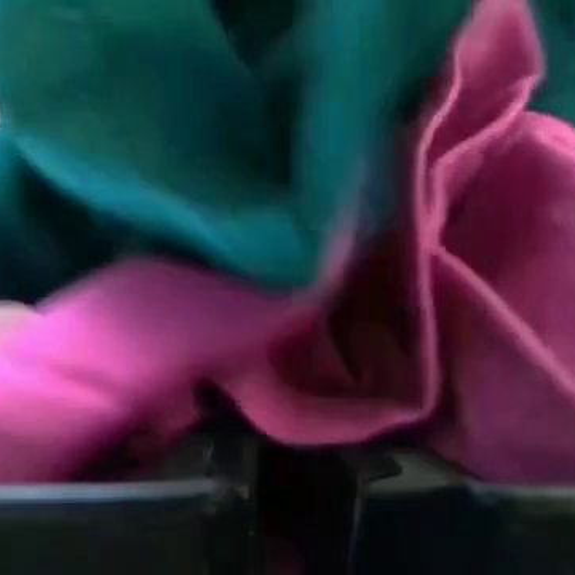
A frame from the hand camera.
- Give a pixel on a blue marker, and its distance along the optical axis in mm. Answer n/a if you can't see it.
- n/a
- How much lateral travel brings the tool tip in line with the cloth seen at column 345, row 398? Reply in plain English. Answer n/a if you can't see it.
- 9 mm to the right, approximately.
